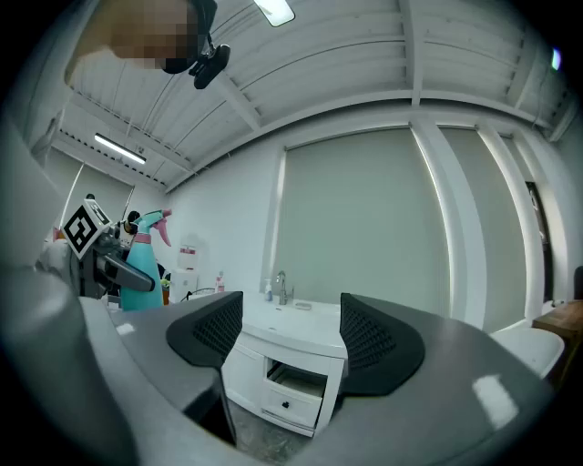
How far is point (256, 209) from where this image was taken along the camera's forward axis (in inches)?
54.76

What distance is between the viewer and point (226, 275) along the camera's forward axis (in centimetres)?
134.4

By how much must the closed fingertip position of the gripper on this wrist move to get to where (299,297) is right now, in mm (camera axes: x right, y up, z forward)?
(67, -536, 1010)

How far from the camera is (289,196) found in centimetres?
146.3

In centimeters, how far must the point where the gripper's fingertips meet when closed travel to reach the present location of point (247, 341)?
64.9

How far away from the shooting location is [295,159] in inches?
62.31

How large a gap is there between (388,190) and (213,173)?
256.9 centimetres

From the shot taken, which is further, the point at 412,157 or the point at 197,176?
the point at 197,176

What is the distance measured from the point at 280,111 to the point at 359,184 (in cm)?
135.0

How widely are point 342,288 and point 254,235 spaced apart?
912mm

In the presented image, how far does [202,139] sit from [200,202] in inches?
42.63

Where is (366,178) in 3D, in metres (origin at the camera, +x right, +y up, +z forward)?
(0.688, 0.467, 1.142)

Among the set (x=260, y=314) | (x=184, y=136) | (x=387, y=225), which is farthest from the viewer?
(x=184, y=136)

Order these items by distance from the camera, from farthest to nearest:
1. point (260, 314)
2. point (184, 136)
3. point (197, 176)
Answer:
point (197, 176), point (184, 136), point (260, 314)

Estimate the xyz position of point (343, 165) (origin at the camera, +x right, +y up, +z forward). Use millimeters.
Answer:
(525, 653, 1279)

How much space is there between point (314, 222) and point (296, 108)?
1391 mm

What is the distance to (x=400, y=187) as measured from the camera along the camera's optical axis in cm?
98.7

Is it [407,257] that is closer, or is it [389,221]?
[407,257]

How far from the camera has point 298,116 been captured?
1.345 meters

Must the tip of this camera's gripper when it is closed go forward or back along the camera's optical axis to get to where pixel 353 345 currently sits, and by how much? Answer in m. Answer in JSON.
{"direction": "back", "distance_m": 0.040}

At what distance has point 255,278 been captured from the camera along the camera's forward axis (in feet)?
3.856

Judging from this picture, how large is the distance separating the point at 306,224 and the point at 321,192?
34.9 cm

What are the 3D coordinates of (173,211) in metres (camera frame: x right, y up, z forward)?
(-2.899, 0.430, 2.734)

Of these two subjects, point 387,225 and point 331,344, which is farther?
point 387,225

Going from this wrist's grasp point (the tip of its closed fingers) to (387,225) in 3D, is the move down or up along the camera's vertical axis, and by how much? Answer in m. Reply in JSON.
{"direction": "up", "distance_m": 0.085}

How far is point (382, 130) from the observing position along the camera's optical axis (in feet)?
3.885

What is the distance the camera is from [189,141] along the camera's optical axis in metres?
1.830
